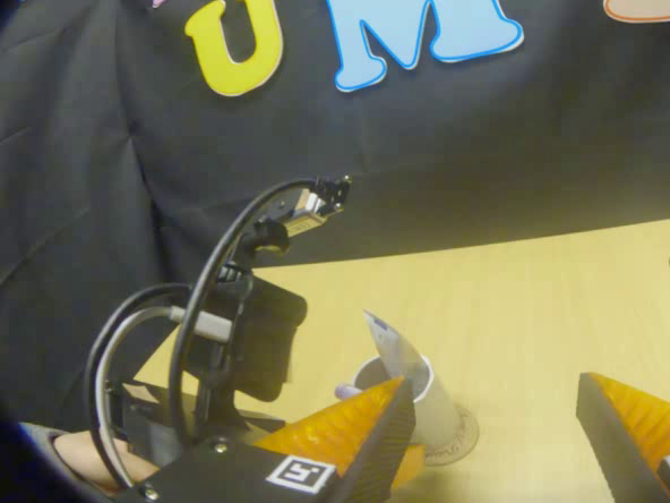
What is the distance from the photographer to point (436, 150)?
22.77 inches

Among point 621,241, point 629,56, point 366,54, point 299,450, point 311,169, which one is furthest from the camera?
point 311,169

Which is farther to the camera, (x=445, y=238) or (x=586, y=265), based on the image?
(x=445, y=238)

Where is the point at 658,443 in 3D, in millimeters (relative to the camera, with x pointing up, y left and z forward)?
(-67, -80, 59)

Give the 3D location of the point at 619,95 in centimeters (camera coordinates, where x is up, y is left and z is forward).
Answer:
(26.4, -38.8, 36.2)

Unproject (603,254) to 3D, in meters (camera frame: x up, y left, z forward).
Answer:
(-0.011, -0.397, 0.438)

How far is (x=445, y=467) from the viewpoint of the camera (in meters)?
0.283

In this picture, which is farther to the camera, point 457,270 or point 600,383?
point 457,270

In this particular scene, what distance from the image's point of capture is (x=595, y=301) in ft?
1.217

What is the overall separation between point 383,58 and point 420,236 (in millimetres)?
385

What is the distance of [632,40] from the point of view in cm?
30.2

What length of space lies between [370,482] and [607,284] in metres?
0.459

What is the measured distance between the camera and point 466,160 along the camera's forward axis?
560 mm

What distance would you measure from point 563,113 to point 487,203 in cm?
22.2

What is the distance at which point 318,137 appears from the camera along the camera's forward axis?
700mm

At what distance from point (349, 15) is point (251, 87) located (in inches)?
11.35

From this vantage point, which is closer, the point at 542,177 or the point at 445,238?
the point at 542,177

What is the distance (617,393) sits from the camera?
0.094 m

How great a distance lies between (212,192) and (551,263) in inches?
33.58

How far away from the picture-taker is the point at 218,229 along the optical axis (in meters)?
1.026

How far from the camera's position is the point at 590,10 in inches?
12.33

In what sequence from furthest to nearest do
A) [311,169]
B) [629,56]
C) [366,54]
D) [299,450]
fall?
1. [311,169]
2. [366,54]
3. [629,56]
4. [299,450]

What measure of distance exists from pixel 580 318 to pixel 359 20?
0.638m
